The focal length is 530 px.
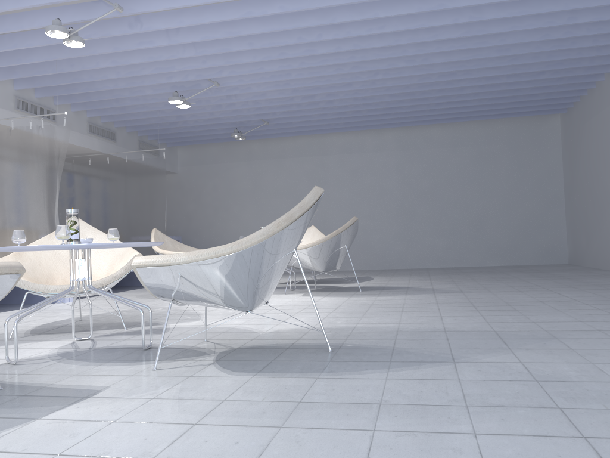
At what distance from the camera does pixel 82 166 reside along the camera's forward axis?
7953mm

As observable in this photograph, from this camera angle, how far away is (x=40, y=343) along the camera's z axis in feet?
9.71

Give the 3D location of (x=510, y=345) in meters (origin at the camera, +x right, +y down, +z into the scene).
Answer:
(0.92, 0.52, 2.38)

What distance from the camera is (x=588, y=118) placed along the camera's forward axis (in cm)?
748

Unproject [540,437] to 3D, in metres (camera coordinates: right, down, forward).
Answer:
(0.57, 0.50, 1.28)

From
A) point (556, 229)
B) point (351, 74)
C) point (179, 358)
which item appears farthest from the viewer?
point (556, 229)

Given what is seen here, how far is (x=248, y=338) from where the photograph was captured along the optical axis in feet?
9.32

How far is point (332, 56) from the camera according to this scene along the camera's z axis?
5.77m

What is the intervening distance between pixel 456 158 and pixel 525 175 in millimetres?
1173

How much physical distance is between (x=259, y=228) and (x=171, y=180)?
2.03 m

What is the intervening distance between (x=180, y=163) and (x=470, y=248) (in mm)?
5692

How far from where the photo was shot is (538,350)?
7.35 ft

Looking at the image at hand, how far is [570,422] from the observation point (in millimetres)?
1371

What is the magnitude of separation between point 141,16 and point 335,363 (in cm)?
388

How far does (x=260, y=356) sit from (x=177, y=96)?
4.54 m

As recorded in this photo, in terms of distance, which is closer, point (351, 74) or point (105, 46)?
point (105, 46)

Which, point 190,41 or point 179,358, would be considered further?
point 190,41

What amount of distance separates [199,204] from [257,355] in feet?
26.9

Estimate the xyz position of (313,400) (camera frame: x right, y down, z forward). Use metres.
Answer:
(0.03, 0.54, 1.66)

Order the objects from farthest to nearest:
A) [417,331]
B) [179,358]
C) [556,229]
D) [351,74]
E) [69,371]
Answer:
1. [556,229]
2. [351,74]
3. [417,331]
4. [179,358]
5. [69,371]

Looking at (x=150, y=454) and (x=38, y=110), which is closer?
(x=150, y=454)

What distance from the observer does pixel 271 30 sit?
4827 millimetres

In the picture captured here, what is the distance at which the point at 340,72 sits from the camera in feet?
20.0
